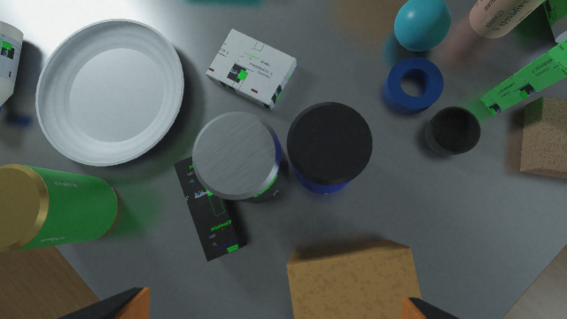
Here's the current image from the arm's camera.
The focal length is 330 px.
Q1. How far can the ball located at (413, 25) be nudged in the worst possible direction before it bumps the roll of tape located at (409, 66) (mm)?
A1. 7

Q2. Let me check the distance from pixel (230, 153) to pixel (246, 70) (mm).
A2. 145

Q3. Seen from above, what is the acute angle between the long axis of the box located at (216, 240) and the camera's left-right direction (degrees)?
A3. 68

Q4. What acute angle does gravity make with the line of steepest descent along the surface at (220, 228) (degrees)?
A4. 90

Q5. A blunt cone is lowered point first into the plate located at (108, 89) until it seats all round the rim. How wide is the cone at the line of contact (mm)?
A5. 174

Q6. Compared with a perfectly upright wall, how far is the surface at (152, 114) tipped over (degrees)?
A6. 88

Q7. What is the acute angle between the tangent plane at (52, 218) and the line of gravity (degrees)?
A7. 0

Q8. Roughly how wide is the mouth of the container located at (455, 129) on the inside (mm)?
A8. 46

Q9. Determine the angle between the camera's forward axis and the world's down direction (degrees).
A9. 10

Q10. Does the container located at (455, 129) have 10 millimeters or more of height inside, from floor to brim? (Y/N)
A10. Y

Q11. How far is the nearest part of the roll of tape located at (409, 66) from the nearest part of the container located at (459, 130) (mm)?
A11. 11

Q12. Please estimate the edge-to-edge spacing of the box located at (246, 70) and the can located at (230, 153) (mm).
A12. 35

